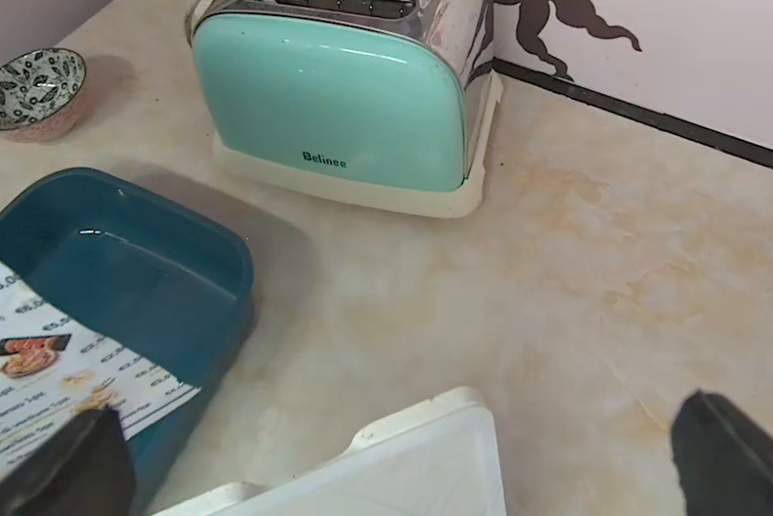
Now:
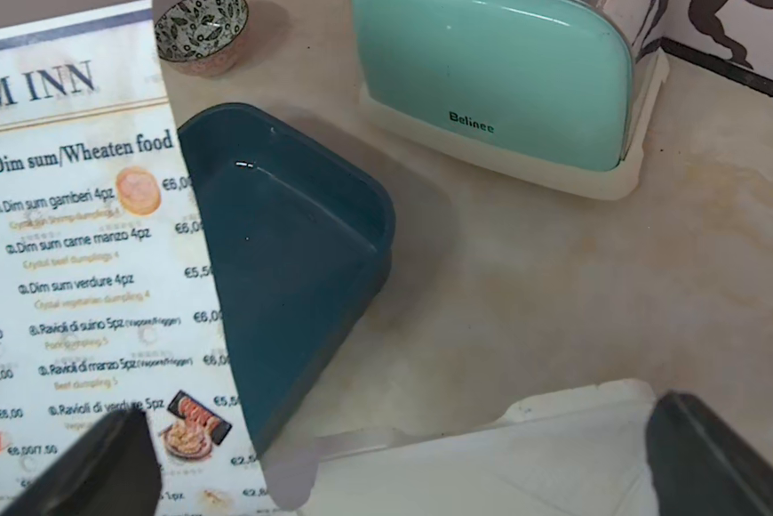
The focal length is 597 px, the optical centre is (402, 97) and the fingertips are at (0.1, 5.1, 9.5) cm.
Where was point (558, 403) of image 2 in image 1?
[398, 423]
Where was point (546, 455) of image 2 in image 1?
[422, 471]
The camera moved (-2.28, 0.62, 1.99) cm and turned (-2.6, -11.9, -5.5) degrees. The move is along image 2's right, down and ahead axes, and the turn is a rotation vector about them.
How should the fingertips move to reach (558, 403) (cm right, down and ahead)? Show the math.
Match in image 1: (398, 423)
Lens distortion: small
With the camera's turn undone = (398, 423) rotated by (2.6, 11.9, 5.5) degrees = (492, 397)
Parallax in x = 492 - 558 = -66 px
Pixels from centre = 492 - 402 = 90 px
Depth = (focal length * move right - pixels from centre * move ahead) / parallax = (597 * (-2.28) - 90 * 1.99) / (-66) = (-1361.16 - 179.1) / (-66) = -1540.26 / (-66) = 23.3 cm
Right of the camera: about 6.1 cm
Down from the camera: about 11.1 cm
Offset = (right, down, depth) - fingertips = (6.1, 11.1, 23.3) - (0.1, 5.1, 9.5) = (6.0, 6.0, 13.8) cm
Would the fingertips close on that exact spot? no
